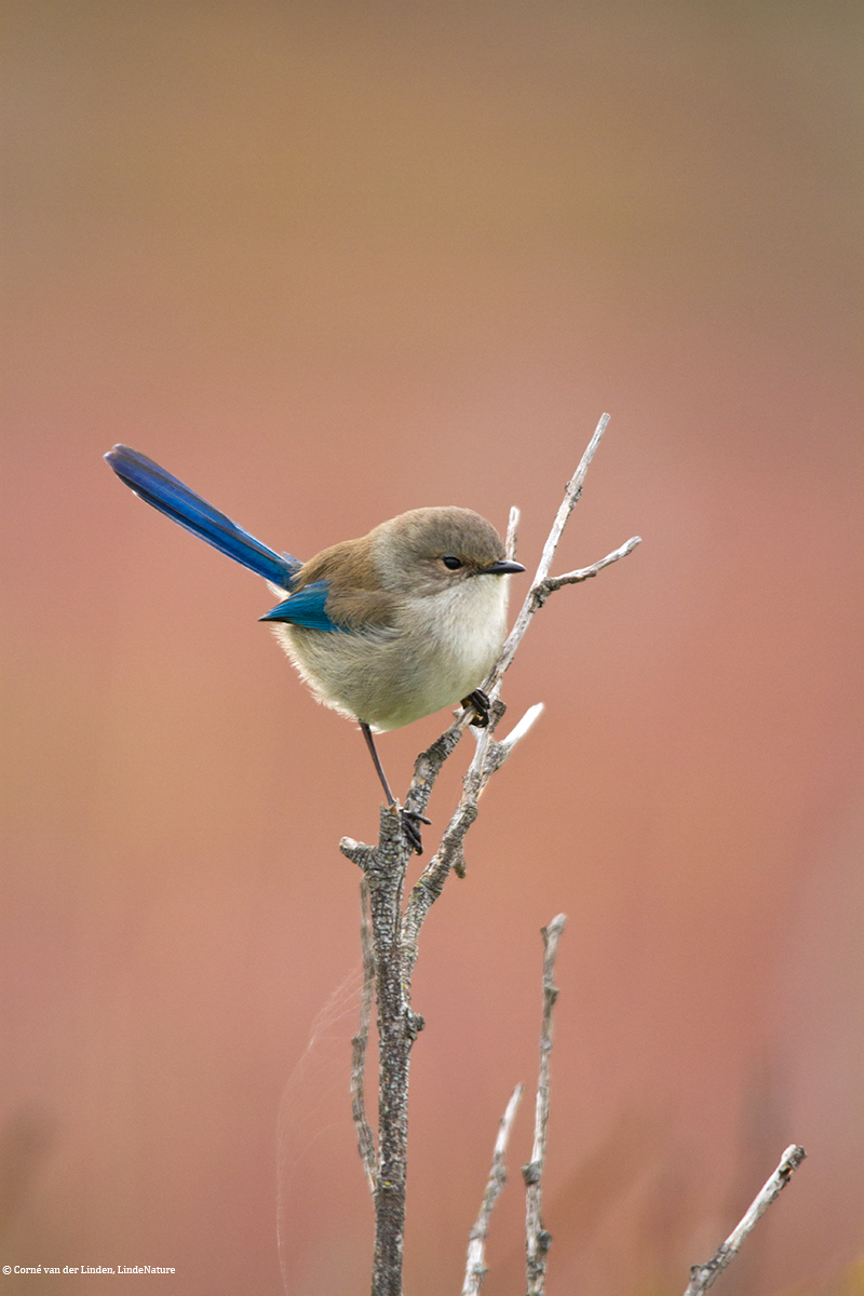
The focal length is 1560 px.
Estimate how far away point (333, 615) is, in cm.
39.1
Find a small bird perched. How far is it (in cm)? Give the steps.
Pixel: (369, 605)
Edges: (105, 458), (489, 667)
Apparent span = √((489 − 105)² + (667 − 458)²) = 437 px
Physical span ≈ 10.6 cm
Depth = focal length × physical span ÷ apparent span = 1560 × 10.6 ÷ 437 = 37.8 cm
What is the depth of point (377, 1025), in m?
0.260
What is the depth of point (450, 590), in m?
0.370
